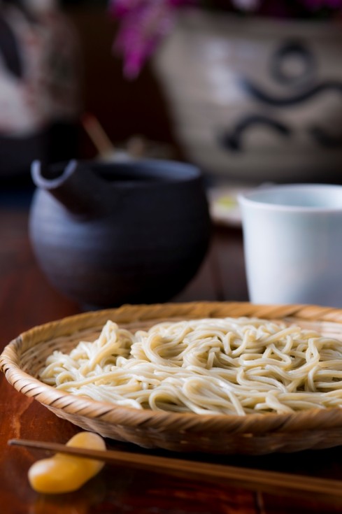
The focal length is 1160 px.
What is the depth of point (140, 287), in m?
0.806
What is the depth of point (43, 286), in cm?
92.4
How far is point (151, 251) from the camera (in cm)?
80.0
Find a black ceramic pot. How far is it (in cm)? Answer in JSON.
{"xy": [119, 229], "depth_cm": 79.5}
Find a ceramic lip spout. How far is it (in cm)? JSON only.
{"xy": [73, 187], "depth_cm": 76.8}
